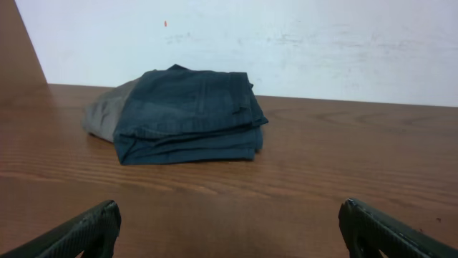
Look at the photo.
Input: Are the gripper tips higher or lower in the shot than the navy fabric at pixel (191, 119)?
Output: lower
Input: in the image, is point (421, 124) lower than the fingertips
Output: no
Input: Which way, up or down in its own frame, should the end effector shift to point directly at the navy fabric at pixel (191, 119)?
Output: down
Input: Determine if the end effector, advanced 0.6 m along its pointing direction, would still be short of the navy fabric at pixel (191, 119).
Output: no
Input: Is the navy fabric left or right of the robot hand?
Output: left
